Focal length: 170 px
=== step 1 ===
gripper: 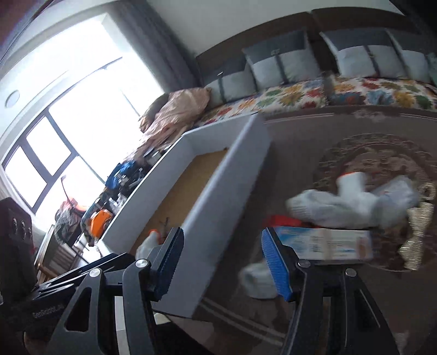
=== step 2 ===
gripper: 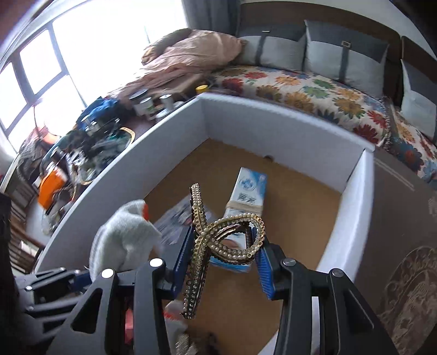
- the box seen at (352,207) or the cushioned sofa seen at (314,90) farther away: The cushioned sofa.
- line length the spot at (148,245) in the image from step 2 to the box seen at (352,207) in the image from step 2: 205 mm.
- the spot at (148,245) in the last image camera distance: 126 mm.
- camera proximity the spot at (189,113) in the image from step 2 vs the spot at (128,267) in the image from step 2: The spot at (128,267) in the image from step 2.
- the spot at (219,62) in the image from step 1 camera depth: 1307 mm.
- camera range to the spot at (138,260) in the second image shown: 116 mm.
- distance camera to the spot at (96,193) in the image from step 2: 201 mm.
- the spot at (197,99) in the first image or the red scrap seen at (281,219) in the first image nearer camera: The red scrap seen at (281,219) in the first image.
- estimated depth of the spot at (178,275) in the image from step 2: 74 mm.
